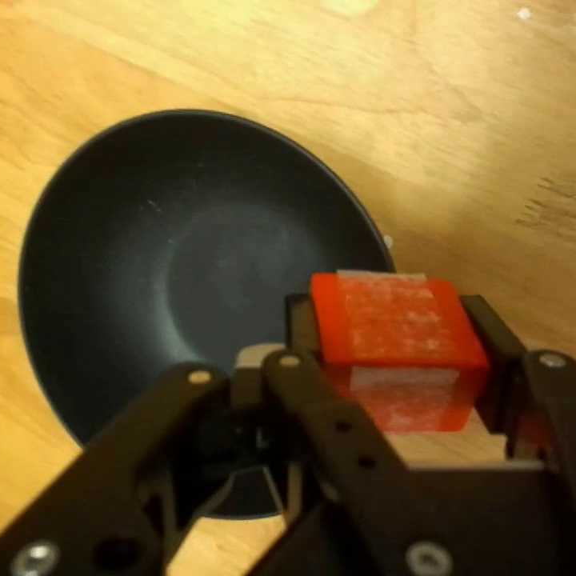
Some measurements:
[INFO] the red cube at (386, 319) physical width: 41 millimeters
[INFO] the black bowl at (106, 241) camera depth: 289 millimeters
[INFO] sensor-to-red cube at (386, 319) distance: 151 millimeters
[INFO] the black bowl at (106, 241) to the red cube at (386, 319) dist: 181 millimeters
